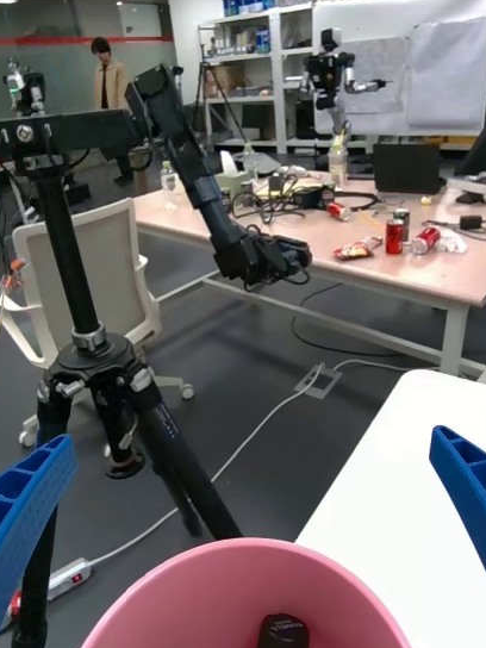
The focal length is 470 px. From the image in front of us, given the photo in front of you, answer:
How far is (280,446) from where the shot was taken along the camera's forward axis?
69.61 inches

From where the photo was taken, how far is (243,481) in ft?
5.375

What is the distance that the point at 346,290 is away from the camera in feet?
9.469

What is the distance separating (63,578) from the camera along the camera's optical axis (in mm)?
1332

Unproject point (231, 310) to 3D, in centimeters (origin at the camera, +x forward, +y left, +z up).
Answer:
(282.9, 6.7, 8.4)

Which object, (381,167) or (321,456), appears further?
(381,167)

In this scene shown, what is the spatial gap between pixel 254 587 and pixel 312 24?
21.426 ft

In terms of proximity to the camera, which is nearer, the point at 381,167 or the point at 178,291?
the point at 381,167

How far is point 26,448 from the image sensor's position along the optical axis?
1.923 m

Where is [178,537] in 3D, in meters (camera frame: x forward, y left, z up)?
(1.451, 0.198, -0.655)

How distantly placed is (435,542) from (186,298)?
8.741 feet

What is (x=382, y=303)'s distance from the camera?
2679mm

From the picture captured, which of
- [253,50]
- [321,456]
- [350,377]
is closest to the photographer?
[321,456]

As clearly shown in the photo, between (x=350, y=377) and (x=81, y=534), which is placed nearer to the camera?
(x=81, y=534)

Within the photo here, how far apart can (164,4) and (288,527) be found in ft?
25.096

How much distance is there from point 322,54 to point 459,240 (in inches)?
149.35

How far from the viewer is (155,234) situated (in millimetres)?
1985

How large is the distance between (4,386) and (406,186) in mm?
2148

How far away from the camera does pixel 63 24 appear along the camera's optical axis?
617.4 centimetres

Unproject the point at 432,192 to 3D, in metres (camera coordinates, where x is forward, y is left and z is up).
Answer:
(1.933, -0.803, 0.557)

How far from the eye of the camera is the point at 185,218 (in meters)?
1.984

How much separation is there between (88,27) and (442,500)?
7.580m

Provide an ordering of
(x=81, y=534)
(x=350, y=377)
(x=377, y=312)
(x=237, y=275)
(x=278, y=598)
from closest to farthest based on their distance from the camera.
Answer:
(x=278, y=598) < (x=237, y=275) < (x=81, y=534) < (x=350, y=377) < (x=377, y=312)
